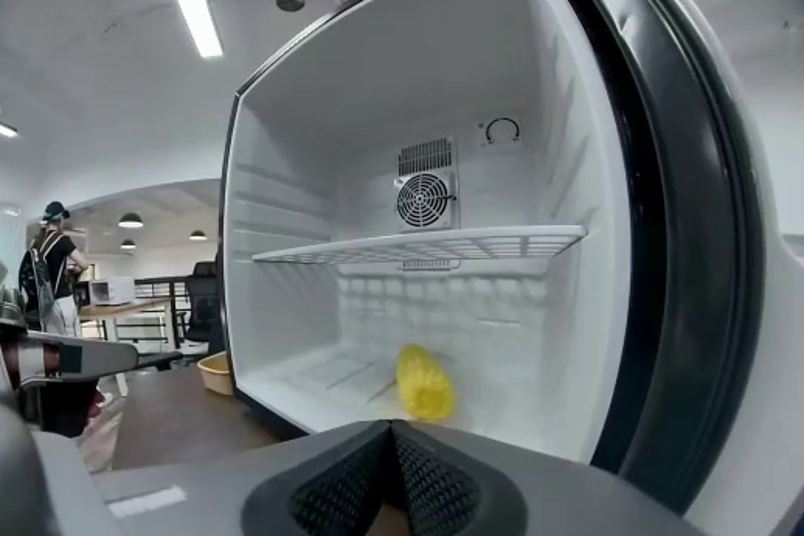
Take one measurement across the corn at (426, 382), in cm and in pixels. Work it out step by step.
Physical size ≈ 4.8 cm
Edges: (397, 390), (450, 377)
Size in pixels = sqrt((450 - 397)^2 + (390 - 377)^2) = 55 px
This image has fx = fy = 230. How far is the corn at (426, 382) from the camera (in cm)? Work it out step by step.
Depth = focal length * physical size / size in pixels = 230 * 4.8 / 55 = 20.1 cm
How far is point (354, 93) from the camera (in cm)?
26.1
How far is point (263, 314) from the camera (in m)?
0.32
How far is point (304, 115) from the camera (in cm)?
29.5
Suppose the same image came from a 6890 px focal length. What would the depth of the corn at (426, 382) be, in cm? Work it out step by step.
Depth = focal length * physical size / size in pixels = 6890 * 4.8 / 55 = 601.3 cm
